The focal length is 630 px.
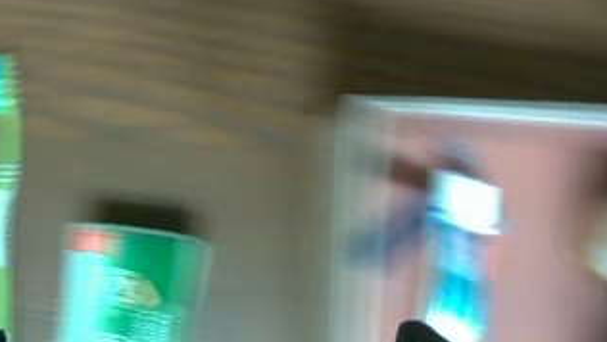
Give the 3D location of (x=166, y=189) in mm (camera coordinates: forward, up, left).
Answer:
(311, -9, 70)

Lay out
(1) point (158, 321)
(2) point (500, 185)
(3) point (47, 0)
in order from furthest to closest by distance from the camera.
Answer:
(2) point (500, 185) → (3) point (47, 0) → (1) point (158, 321)

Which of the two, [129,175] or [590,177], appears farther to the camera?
[590,177]

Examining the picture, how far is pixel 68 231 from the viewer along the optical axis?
0.986 ft

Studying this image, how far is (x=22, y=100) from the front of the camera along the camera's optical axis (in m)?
0.298

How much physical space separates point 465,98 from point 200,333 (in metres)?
0.181

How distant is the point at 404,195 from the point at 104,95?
0.161 meters

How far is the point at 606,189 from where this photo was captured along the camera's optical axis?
13.87 inches

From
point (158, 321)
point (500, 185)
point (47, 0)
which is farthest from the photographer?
point (500, 185)

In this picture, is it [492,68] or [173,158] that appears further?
[492,68]

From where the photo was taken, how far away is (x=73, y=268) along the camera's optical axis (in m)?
0.296

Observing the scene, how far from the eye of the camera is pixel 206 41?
12.50 inches

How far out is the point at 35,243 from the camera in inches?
11.70

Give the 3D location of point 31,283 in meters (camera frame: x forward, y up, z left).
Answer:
(0.296, -0.057, 0.136)

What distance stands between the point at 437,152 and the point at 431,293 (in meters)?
0.071

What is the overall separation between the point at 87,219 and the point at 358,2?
18.0 centimetres

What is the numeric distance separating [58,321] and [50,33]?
147 millimetres

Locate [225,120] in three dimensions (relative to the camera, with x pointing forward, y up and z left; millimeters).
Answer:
(318, 26, 41)

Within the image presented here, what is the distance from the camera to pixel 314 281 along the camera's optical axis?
0.323m

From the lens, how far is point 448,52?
342 mm

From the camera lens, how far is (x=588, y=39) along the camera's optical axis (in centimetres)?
35.7

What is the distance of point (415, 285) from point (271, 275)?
0.239ft

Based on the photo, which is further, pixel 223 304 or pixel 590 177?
pixel 590 177
